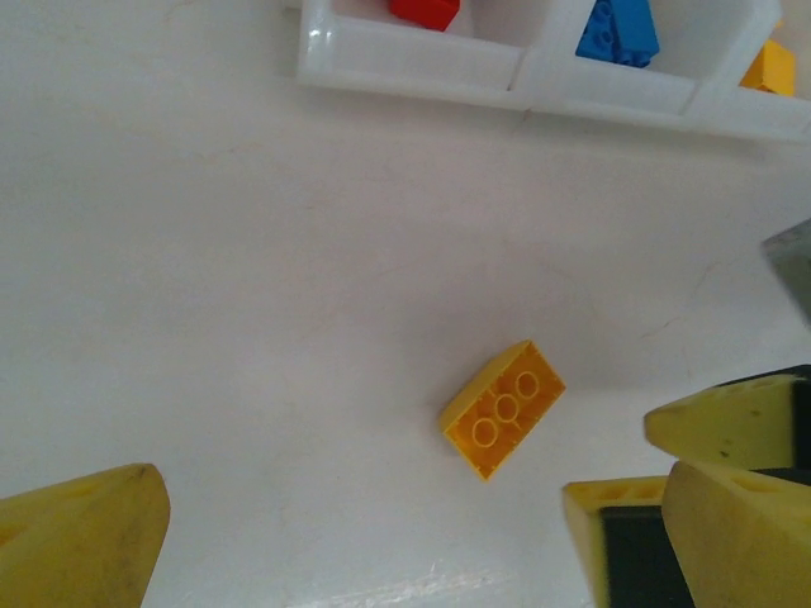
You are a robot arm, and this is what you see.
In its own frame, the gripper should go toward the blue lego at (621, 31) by 118 mm right and 90 mm up.
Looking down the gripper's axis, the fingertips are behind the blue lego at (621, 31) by 249 mm.
